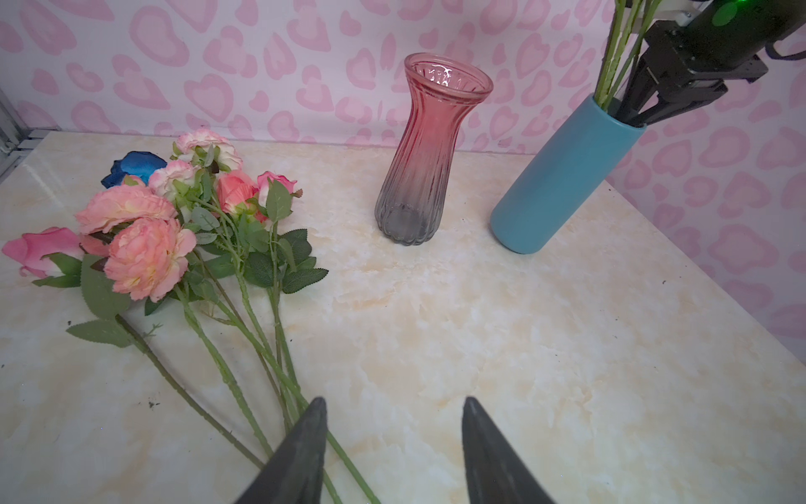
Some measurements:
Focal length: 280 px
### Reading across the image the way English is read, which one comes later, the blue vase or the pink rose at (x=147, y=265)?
the blue vase

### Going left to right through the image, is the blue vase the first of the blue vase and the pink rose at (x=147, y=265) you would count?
no

